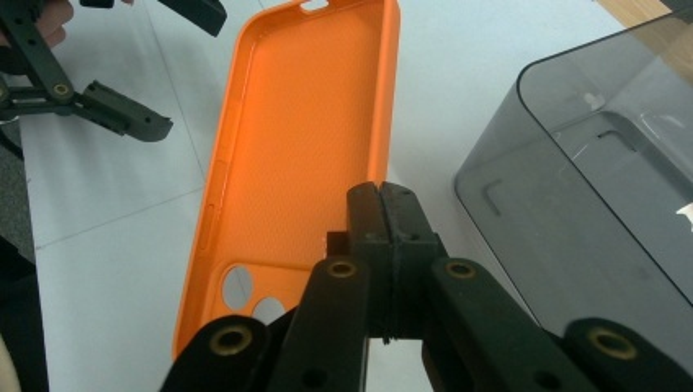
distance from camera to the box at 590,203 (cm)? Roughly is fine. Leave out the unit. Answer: 14
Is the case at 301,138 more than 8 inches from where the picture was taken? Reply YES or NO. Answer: NO
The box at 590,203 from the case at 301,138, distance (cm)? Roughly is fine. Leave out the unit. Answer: 12
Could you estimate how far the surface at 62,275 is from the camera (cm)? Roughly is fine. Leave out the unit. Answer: 21
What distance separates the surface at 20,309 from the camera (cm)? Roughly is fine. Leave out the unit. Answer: 29
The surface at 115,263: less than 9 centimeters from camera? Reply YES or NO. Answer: NO
